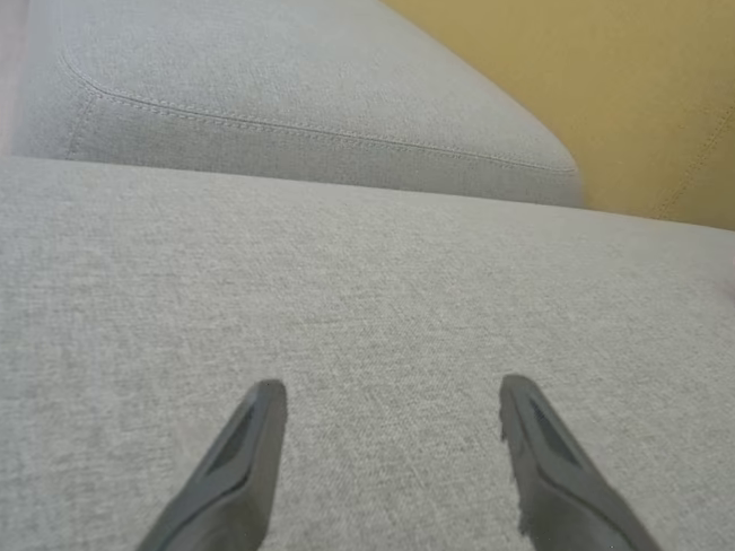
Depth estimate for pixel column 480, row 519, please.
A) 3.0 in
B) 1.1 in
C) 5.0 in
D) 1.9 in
C
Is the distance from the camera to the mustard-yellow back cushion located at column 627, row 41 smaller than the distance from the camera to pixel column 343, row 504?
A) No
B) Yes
A
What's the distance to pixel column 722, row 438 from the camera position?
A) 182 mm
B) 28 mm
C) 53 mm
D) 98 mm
A
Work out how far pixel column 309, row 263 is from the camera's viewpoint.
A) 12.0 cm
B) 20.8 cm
B
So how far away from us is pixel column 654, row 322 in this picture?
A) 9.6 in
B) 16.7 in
A
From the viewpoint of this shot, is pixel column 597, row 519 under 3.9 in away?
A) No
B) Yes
B
